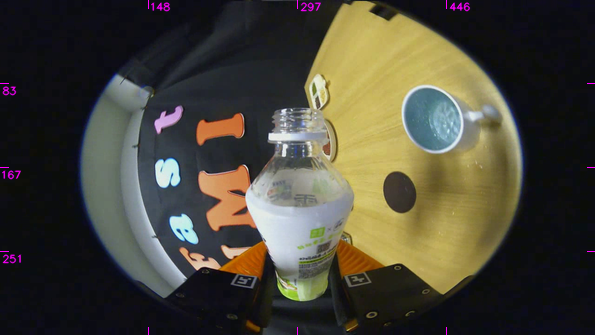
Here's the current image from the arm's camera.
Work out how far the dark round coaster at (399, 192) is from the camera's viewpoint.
275 mm
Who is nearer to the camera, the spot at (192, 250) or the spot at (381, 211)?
the spot at (381, 211)
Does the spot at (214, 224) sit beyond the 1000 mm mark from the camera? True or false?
false
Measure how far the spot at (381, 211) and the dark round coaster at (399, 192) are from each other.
91 mm
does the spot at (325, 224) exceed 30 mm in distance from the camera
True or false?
true
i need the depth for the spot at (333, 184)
76 mm
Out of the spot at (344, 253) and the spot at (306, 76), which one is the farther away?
the spot at (306, 76)
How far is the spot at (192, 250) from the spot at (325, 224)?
1041 mm
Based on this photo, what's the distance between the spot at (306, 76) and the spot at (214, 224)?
1127 mm
